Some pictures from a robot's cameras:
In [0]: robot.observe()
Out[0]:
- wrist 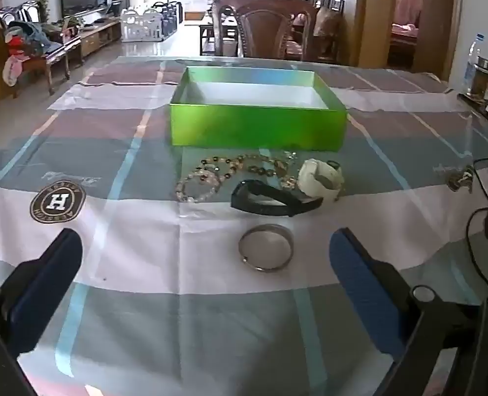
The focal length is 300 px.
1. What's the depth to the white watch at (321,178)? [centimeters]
Roughly 39.7 cm.
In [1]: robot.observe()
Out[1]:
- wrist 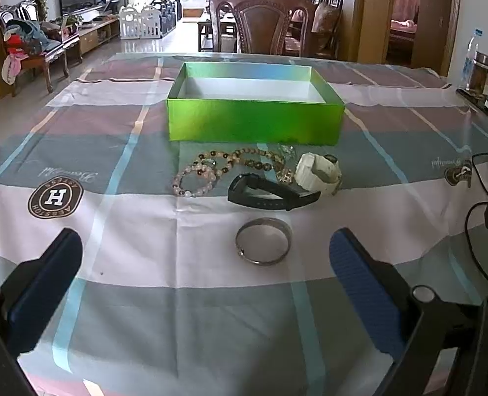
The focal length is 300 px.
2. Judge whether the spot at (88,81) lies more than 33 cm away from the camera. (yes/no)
Yes.
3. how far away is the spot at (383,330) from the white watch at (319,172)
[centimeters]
Somewhere around 32.7 cm.
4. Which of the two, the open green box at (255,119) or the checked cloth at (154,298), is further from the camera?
The open green box is more distant.
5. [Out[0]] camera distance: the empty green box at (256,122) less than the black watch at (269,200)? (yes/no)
No.
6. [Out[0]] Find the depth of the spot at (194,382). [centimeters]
Looks like 20.8 cm.
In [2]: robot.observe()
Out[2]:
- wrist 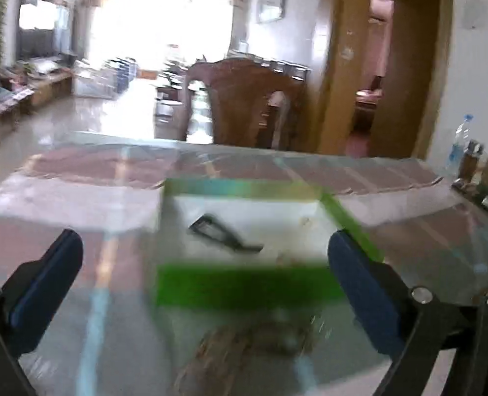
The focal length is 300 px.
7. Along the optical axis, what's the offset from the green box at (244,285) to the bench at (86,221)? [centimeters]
Looks like 10.7 cm.
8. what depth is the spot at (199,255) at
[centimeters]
41.2 cm or so.
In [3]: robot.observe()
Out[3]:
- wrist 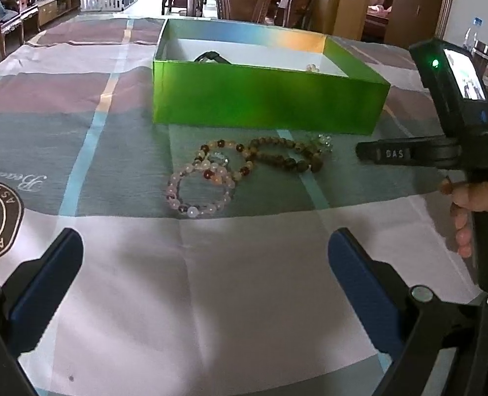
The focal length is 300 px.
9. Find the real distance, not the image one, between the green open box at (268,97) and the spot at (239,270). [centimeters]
About 18.5 cm, straight-line.
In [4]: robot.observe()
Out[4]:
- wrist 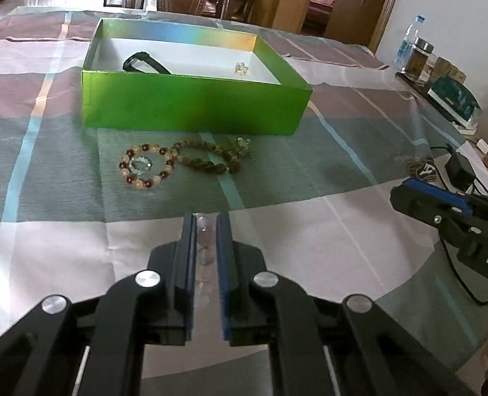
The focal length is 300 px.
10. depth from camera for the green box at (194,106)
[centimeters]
Close to 32.3 cm.
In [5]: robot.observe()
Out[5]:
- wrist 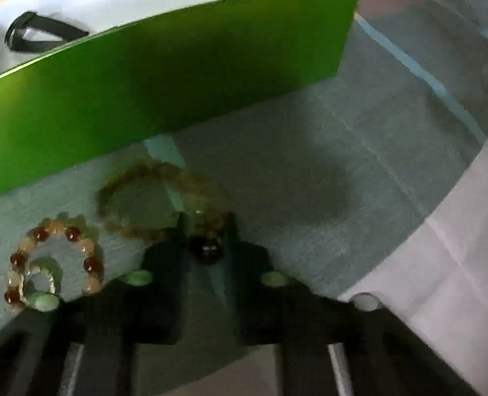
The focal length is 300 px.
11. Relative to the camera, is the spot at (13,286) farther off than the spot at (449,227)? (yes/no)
No.
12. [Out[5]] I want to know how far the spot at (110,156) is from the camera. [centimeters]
About 15.0 cm from the camera.
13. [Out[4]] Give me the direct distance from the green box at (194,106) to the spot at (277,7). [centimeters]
Just about 224.1 cm.
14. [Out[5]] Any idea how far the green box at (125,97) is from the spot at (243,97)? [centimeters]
The distance is about 6.7 cm.
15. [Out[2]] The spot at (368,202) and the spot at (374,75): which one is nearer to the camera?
The spot at (368,202) is the nearer one.
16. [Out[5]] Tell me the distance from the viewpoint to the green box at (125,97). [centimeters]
Estimated at 12.3 cm.
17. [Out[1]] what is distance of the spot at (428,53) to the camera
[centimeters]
Estimated at 266.1 cm.
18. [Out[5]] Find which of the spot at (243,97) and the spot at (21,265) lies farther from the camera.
Looks like the spot at (243,97).
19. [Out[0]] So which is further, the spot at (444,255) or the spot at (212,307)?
The spot at (444,255) is further.
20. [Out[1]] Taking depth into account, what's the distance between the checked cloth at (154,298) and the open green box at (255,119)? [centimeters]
It's about 29.7 cm.
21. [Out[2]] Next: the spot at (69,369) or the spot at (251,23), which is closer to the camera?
The spot at (69,369) is nearer the lens.
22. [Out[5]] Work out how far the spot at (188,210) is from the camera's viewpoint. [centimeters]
The depth is 14.1 cm.
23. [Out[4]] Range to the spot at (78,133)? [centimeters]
29.0 cm or so.
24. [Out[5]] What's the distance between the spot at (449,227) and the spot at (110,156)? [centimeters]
That's roughly 19.5 cm.
